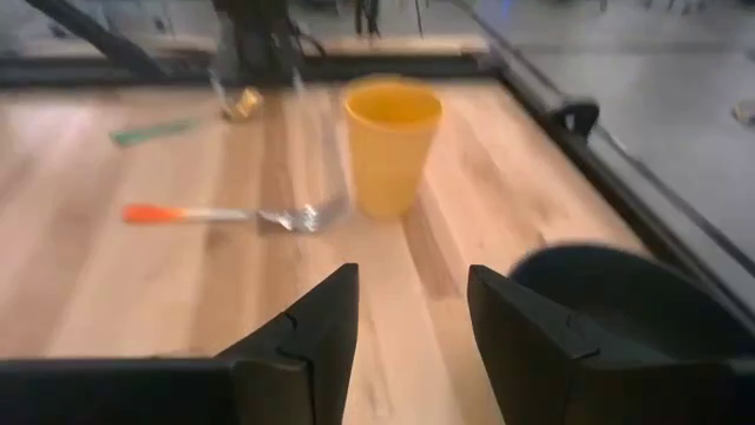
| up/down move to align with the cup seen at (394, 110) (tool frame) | 1in up |
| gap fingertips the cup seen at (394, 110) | 10in |
